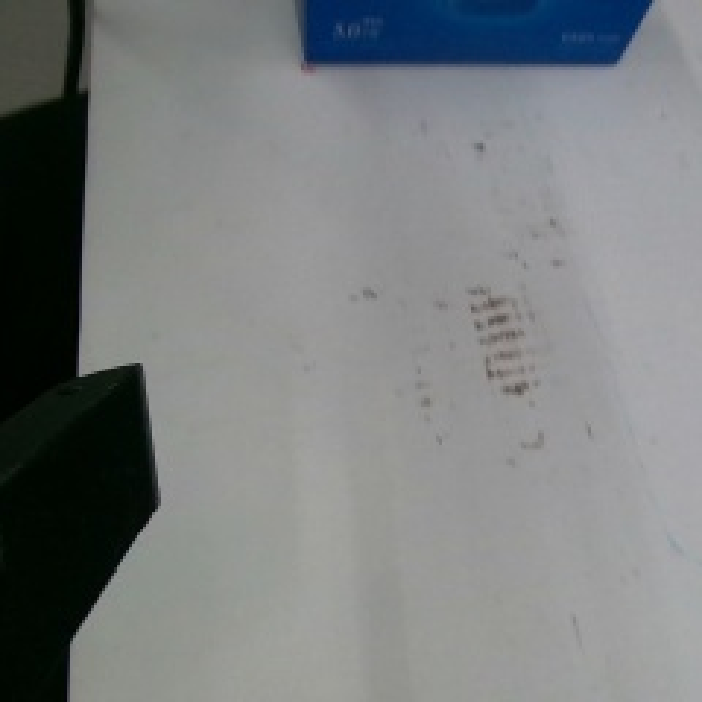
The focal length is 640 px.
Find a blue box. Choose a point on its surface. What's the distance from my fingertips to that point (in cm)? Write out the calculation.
Where the fingertips would meet: pixel (447, 387), depth: about 11.2 cm
Blue box: pixel (358, 30), depth: about 43.2 cm
Forward = object depth - fingertip depth = 43.2 - 11.2 = 32.0 cm
Right of the fingertips: about -3.5 cm
Down from the fingertips: about -22.4 cm
Total distance = sqrt(forward^2 + right^2 + down^2) = sqrt(32.0^2 + (-3.5)^2 + (-22.4)^2) = 39.2 cm
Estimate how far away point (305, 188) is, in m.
0.409
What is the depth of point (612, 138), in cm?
46.5
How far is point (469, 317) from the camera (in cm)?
38.5
